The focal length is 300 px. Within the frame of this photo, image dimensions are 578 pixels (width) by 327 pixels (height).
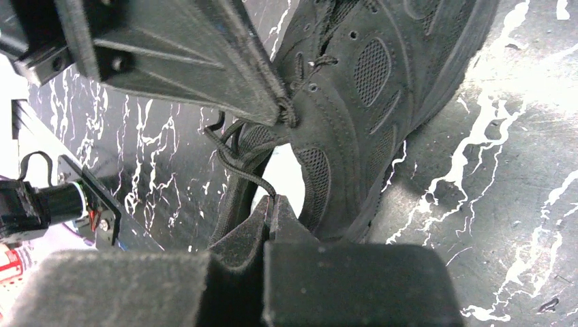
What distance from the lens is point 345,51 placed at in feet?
0.449

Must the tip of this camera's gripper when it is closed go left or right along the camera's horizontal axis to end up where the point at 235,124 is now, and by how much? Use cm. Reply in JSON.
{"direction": "left", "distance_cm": 2.4}

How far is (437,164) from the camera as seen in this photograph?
0.654ft

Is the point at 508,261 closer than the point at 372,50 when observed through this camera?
No

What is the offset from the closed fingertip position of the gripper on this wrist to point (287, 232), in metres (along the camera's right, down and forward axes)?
(0.007, 0.003, -0.056)

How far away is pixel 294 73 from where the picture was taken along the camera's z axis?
0.476ft

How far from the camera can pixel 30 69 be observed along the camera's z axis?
0.104 meters

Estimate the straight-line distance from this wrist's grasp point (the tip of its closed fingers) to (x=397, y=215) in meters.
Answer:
0.115

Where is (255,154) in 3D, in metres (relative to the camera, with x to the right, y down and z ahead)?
(-0.020, -0.007, 0.171)

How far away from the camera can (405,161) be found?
21.0cm

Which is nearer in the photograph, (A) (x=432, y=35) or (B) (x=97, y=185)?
(A) (x=432, y=35)

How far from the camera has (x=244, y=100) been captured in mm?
137

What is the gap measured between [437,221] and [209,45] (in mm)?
183

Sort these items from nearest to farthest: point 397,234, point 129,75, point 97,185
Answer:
point 129,75
point 397,234
point 97,185

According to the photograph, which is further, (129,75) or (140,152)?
(140,152)

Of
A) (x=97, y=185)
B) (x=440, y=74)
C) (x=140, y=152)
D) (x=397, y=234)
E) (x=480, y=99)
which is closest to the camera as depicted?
(x=440, y=74)

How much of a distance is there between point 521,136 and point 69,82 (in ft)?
1.918

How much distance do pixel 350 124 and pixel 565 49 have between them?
0.127m

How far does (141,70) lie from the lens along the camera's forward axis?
134mm

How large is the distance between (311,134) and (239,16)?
2.32 inches

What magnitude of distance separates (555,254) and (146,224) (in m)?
0.432

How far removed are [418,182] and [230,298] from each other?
18.9 cm

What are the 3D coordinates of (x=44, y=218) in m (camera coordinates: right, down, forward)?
(-0.363, 0.077, 0.433)

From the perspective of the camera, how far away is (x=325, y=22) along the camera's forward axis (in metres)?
0.142

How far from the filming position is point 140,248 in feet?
1.437

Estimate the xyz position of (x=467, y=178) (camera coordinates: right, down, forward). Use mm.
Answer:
(116, 8, 191)

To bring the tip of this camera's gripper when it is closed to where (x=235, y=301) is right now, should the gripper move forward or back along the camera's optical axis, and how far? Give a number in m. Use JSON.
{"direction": "back", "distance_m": 0.096}
